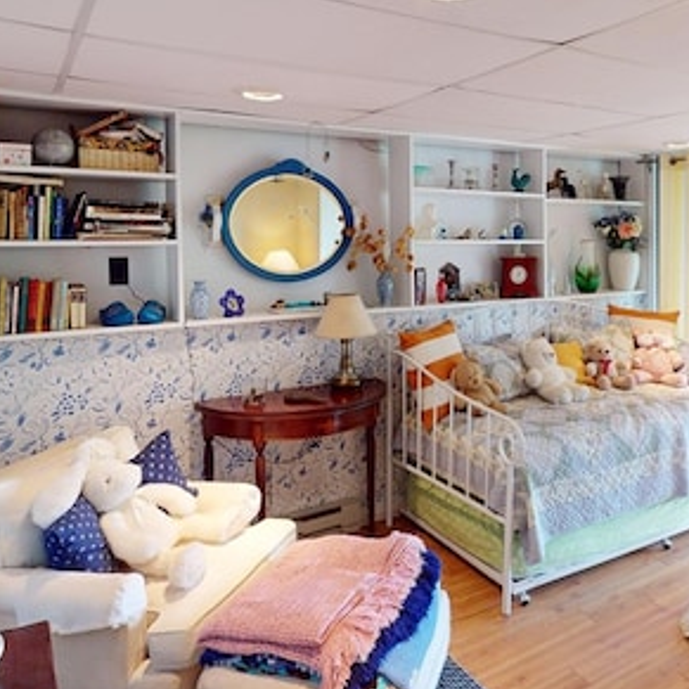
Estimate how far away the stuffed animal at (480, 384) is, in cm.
350.4
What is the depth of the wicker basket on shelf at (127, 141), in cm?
300.2
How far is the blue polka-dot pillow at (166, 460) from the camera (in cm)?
261.6
